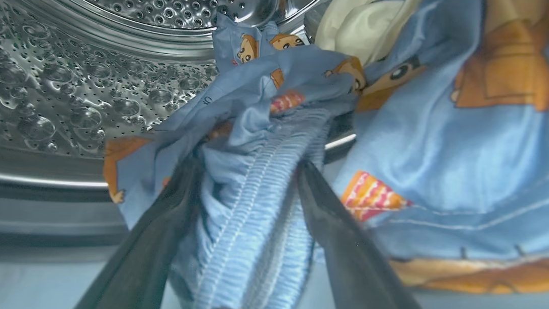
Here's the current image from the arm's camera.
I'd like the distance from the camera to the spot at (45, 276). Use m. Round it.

0.10

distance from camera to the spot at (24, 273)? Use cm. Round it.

10

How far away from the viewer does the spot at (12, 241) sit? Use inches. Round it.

4

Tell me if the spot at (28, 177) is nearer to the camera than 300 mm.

yes

